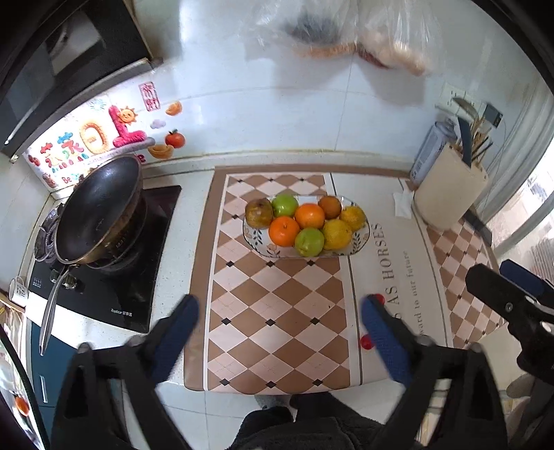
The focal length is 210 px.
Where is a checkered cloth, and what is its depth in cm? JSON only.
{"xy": [277, 335], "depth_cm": 35.3}
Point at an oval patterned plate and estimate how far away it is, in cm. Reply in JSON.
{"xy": [258, 239], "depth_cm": 44.1}
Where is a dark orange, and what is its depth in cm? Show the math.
Pixel: (283, 228)
Edges: (277, 245), (289, 217)
Size in the image = √((289 - 277)² + (245 - 217)²) = 30 px
True size ≈ 6.0 cm
Distance from the camera = focal length · true size / size in the image = 210 · 6.0 / 30 = 42.0 cm
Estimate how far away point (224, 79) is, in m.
0.36
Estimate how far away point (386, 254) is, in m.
0.43
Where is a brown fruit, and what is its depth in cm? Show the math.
Pixel: (258, 211)
Edges: (259, 199), (259, 228)
Size in the image = 228 - 199 = 29 px
True size ≈ 5.8 cm
Distance from the camera = focal length · true size / size in the image = 210 · 5.8 / 29 = 42.0 cm
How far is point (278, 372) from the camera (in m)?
0.32
